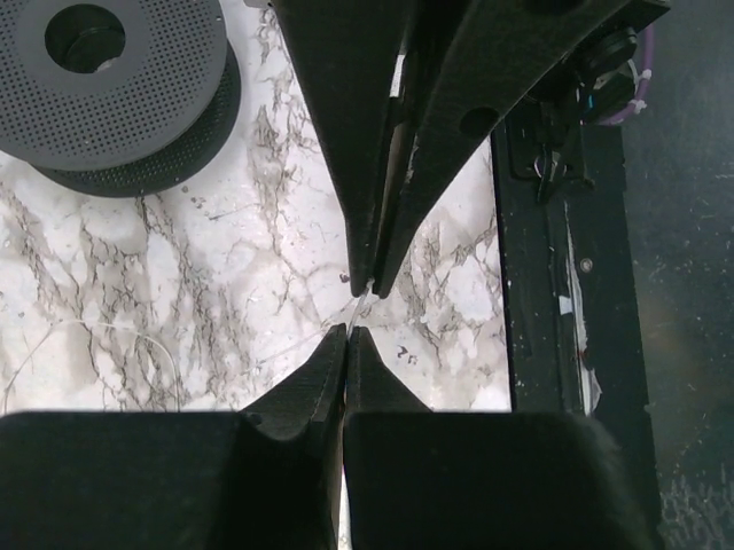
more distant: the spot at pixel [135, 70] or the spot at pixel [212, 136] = spot at pixel [212, 136]
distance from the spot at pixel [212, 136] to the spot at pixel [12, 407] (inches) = 10.5
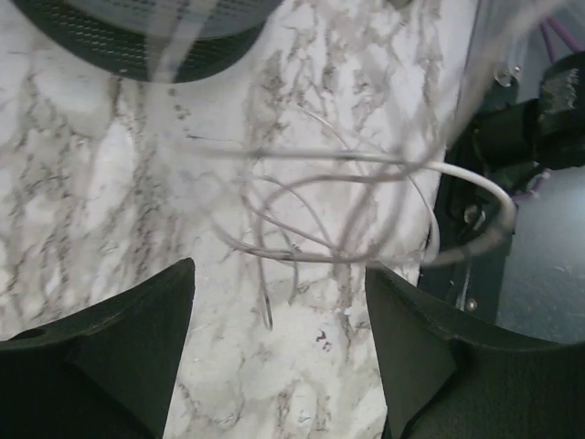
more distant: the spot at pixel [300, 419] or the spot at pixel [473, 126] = spot at pixel [473, 126]
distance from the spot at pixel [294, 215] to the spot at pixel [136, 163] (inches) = 5.1
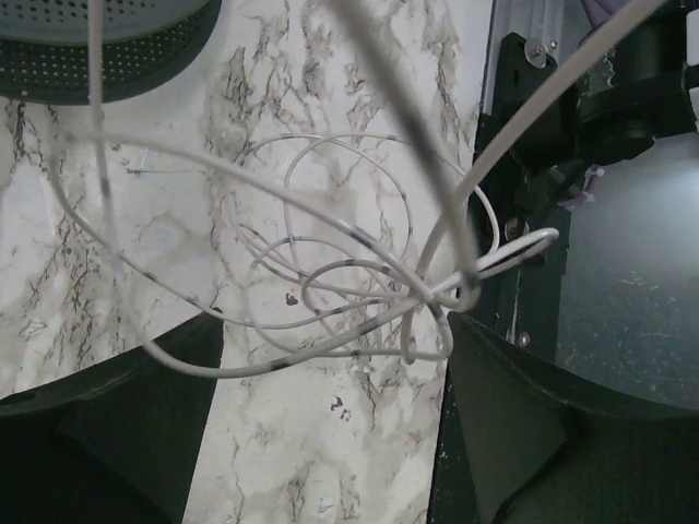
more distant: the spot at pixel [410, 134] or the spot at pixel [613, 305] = spot at pixel [613, 305]
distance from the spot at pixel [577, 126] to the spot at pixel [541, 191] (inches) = 4.2
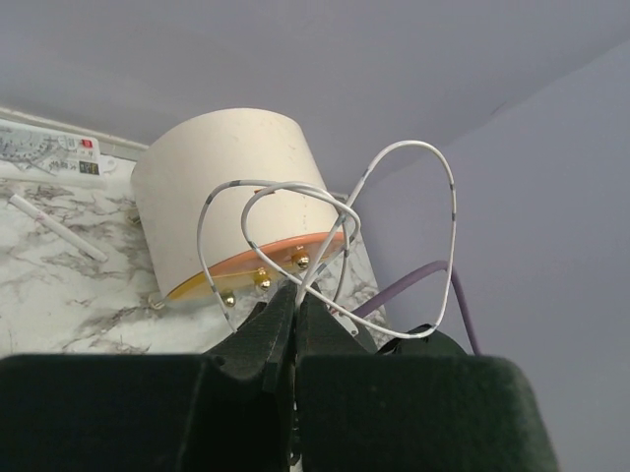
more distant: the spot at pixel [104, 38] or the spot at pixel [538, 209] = spot at pixel [538, 209]
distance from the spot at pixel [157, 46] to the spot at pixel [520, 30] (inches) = 20.9
